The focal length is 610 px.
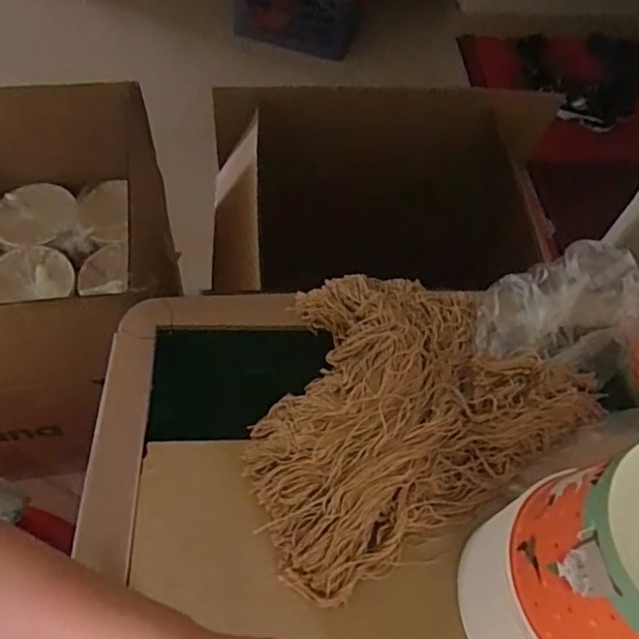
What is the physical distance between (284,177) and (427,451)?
0.781m

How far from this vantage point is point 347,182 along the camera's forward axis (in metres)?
1.255

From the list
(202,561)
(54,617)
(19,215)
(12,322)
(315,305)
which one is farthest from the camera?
(19,215)

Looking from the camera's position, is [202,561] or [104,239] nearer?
[202,561]

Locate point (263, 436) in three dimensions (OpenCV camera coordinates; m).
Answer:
(-0.061, 0.126, 0.652)

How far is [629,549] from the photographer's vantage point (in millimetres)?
358

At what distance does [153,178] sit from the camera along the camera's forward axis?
125.8 cm

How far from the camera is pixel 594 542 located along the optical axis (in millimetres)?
375

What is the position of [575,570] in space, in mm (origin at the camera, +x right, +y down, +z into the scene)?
(160, 157, 388)

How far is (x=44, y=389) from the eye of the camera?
103.8 centimetres

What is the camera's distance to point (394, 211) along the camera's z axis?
1.287 metres

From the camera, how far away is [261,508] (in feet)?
2.037

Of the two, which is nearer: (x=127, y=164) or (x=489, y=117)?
(x=489, y=117)

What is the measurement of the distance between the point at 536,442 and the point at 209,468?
1.133 ft

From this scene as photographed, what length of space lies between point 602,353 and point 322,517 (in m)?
0.394

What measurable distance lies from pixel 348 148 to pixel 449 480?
75.6cm

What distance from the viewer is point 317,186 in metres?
1.261

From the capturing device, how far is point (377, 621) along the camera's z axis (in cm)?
58.6

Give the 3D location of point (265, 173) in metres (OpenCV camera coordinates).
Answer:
(-0.112, -0.302, 1.240)

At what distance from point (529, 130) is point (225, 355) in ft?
2.535

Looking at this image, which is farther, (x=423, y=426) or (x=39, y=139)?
(x=39, y=139)

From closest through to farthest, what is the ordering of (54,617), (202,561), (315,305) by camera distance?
1. (54,617)
2. (202,561)
3. (315,305)

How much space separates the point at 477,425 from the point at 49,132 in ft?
3.231
